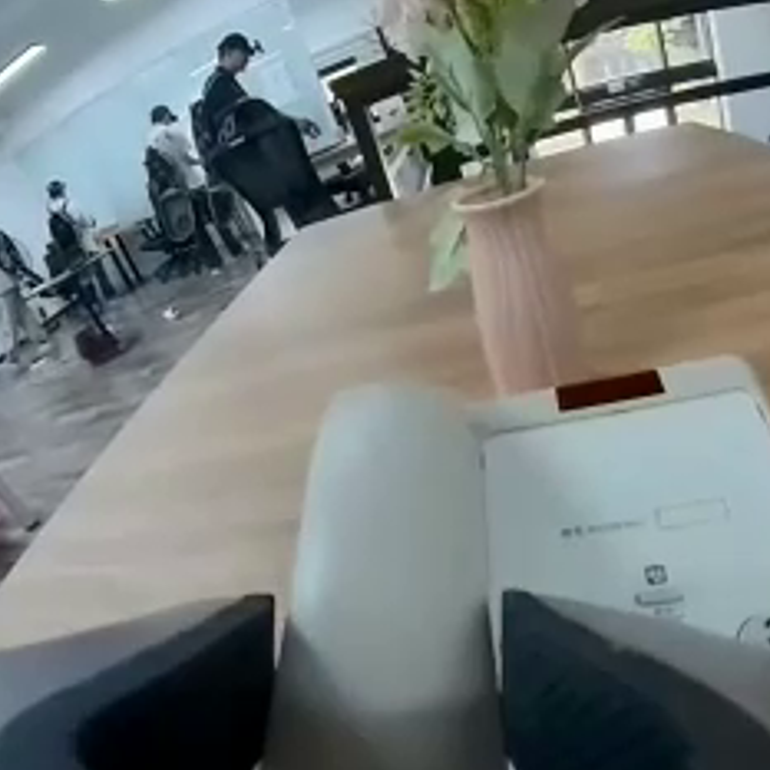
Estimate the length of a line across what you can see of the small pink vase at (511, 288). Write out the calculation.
Actual span ≈ 4.6 cm
Opposite edges: (472, 297), (563, 278)
Span in pixels = √((563 - 472)² + (297 - 278)²) = 93 px
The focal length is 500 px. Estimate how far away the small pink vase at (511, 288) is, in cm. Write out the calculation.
Distance from the camera = focal length · actual span / span in pixels = 500 · 4.6 / 93 = 24.7 cm
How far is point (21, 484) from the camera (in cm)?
222.4
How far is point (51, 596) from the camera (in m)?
0.28
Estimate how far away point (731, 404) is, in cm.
15.0
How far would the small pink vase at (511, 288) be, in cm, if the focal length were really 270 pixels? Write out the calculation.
Distance from the camera = focal length · actual span / span in pixels = 270 · 4.6 / 93 = 13.4 cm
